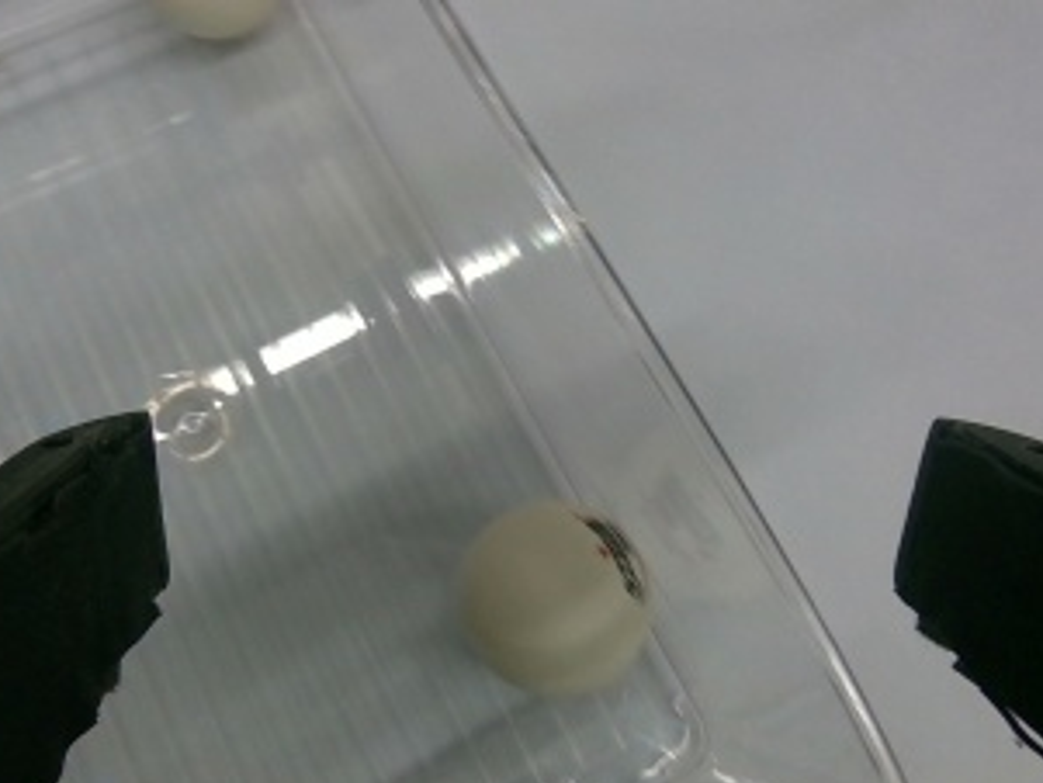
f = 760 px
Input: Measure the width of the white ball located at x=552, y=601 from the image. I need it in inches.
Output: approximately 1.6 inches
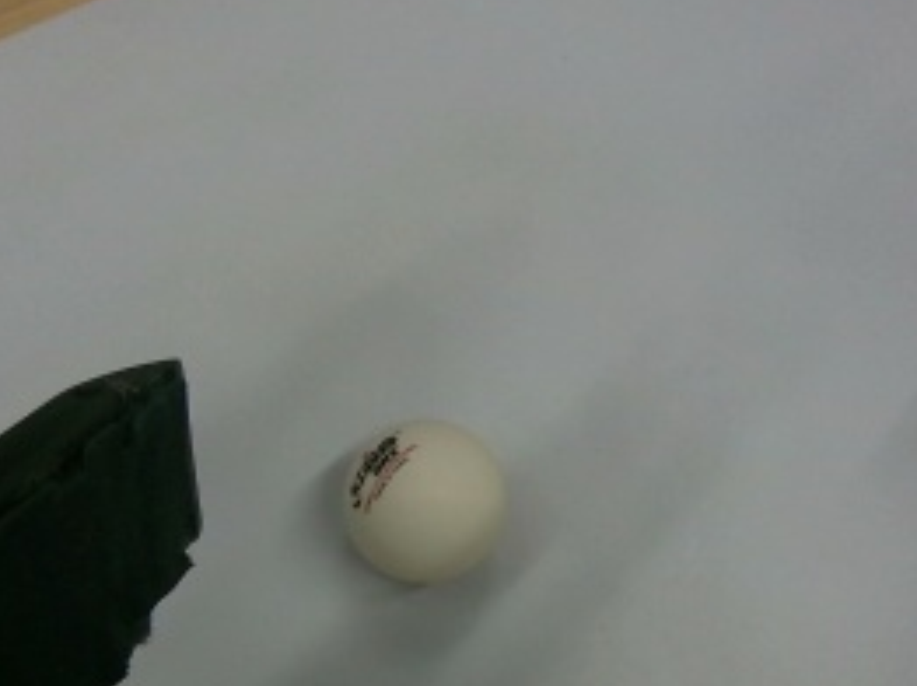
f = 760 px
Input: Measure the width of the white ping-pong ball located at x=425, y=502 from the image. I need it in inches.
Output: approximately 1.5 inches
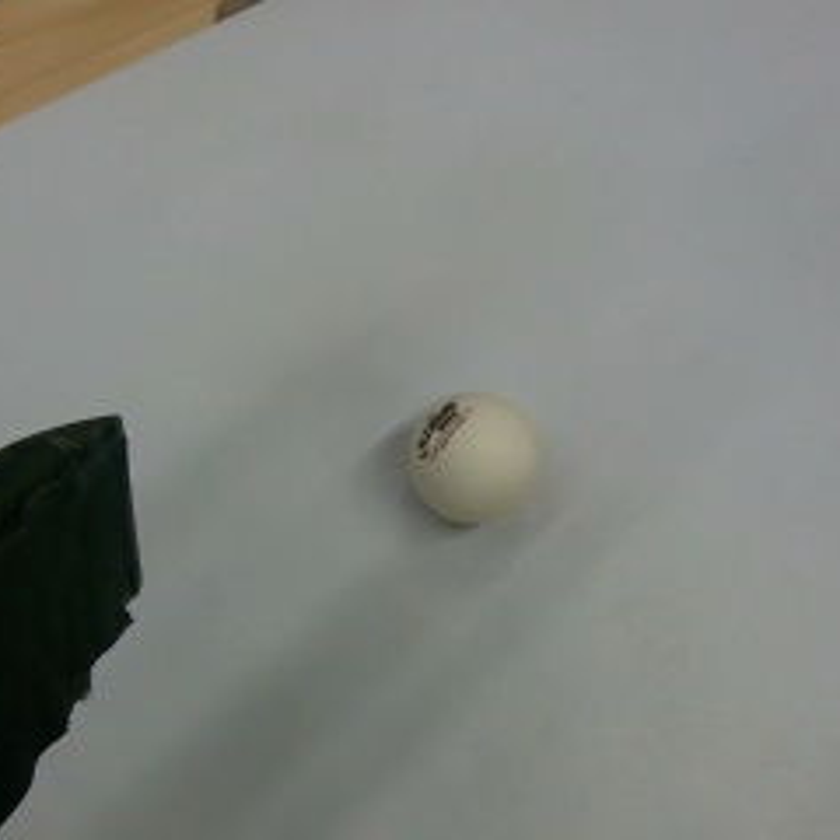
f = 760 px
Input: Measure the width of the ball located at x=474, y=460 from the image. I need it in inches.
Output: approximately 1.5 inches
